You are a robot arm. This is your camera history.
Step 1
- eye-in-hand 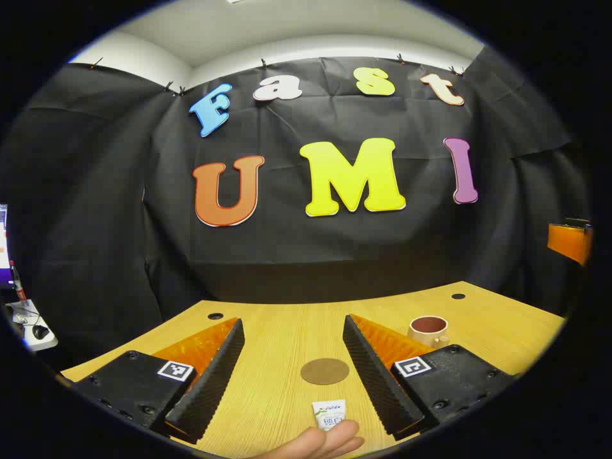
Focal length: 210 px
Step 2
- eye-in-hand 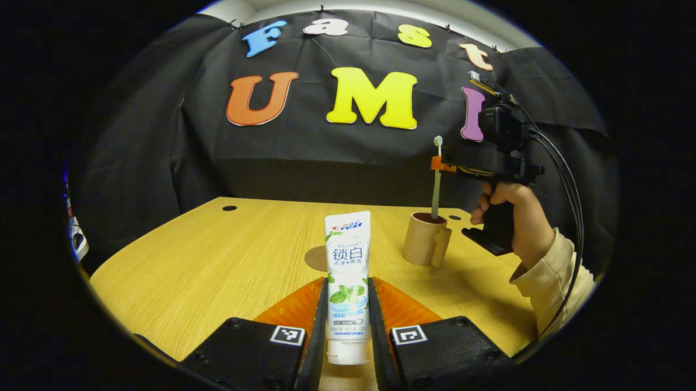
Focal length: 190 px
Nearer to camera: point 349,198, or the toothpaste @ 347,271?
toothpaste @ 347,271
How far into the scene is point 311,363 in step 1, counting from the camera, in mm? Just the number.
312
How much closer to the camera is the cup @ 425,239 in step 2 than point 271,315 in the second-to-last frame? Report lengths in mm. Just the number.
214
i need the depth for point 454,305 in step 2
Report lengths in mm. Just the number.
209
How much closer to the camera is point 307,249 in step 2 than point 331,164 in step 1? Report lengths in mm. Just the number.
291
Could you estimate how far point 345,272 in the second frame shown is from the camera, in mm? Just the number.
120
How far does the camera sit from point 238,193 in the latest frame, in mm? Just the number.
652
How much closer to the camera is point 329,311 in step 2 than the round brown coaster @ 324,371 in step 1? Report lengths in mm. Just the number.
183
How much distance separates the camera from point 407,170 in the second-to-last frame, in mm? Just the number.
634
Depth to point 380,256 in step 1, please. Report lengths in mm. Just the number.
660
